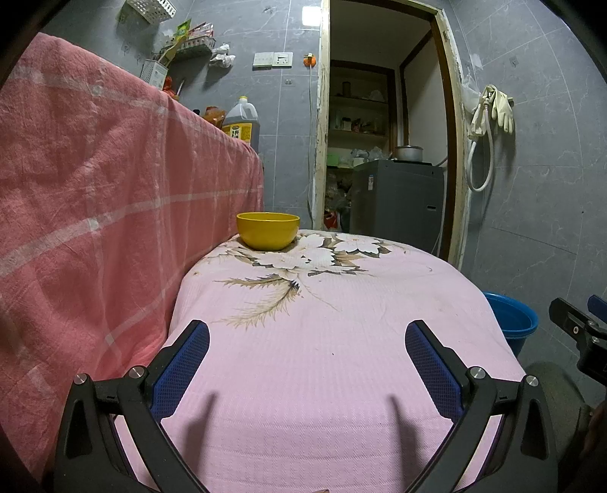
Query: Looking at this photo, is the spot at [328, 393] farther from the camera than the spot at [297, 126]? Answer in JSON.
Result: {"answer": false}
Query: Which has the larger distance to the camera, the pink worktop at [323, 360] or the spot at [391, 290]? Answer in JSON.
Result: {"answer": "spot at [391, 290]"}
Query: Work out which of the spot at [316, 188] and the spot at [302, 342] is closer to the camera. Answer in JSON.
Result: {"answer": "spot at [302, 342]"}
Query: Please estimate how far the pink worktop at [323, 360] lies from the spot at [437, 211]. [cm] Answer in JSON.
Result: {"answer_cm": 145.4}
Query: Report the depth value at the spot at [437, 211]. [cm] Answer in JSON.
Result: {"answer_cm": 130.0}
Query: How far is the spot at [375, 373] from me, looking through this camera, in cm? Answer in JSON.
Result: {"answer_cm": 14.8}
